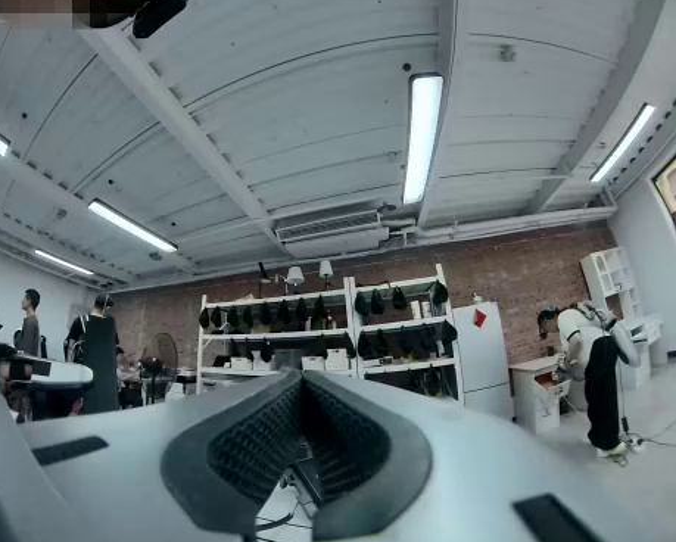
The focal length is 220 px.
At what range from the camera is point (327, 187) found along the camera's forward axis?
248.0 centimetres

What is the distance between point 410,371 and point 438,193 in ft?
7.096

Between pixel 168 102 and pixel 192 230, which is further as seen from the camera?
pixel 192 230

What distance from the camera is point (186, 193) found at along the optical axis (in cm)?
217.4

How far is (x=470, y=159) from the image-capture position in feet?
7.121

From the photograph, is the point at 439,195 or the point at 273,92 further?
the point at 439,195

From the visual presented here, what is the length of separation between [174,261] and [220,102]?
3479mm

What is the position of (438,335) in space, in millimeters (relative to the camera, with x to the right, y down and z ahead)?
(1064, 670, 2258)

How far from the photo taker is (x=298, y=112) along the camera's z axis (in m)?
1.542

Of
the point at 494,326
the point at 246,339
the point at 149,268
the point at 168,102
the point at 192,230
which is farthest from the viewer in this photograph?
the point at 149,268

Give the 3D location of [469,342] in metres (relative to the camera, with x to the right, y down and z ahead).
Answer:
(1.392, 0.745, 2.180)

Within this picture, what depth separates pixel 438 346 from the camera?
2.382 m

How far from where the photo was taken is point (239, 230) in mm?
3087

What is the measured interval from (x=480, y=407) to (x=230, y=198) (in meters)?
3.623

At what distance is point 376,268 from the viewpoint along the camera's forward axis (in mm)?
3311

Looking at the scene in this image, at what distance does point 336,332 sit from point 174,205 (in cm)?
255.5

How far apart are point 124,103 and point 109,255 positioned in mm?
3858

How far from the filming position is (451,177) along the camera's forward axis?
244.6 centimetres

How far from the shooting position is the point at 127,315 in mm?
3989

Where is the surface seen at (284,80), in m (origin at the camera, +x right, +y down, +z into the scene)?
(-0.336, -1.374, 1.268)

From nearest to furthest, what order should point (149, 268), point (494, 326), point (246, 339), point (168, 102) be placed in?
1. point (168, 102)
2. point (494, 326)
3. point (246, 339)
4. point (149, 268)

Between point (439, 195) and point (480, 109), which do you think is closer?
point (480, 109)

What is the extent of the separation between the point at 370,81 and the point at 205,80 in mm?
1208
